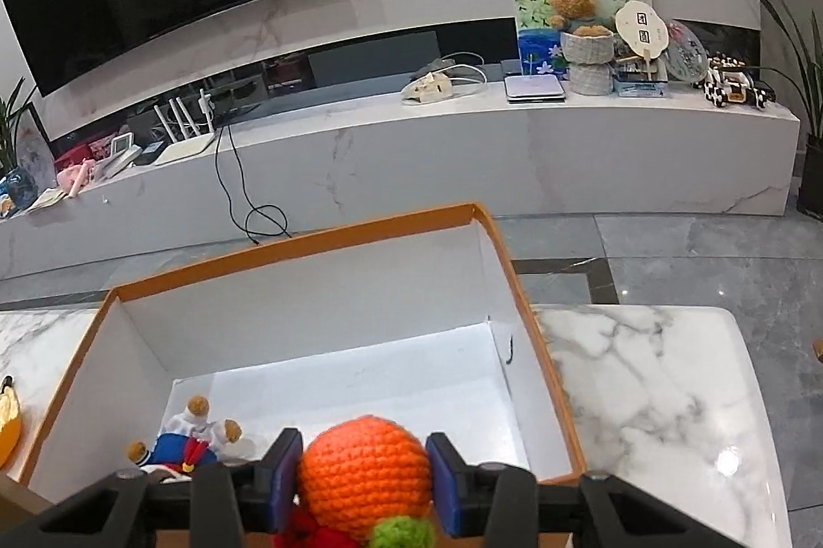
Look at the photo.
Question: To grasp the crochet orange seen at (364, 472), what opening width is needed? A rough figure will do.
Answer: Roughly 32 mm.

Question: The crochet orange seen at (364, 472) is how far from the orange-rimmed white box seen at (407, 320)? A rough figure will do.
Answer: Roughly 266 mm.

Question: How far back from the lens is the crochet orange seen at (364, 472)? A rough figure will do.
Answer: Roughly 111 mm.

